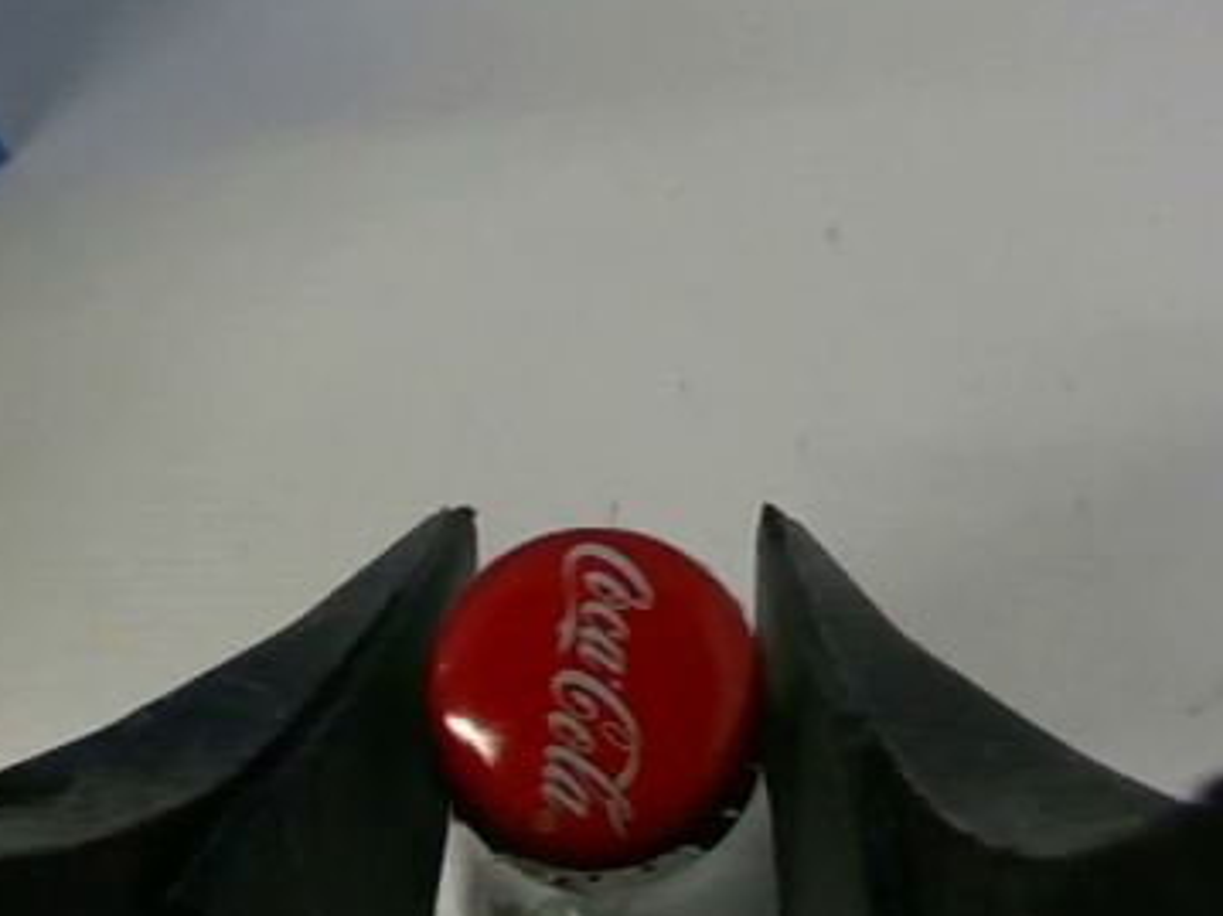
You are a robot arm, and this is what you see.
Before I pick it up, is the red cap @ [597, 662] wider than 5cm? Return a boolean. False
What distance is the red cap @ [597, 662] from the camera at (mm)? 103mm.
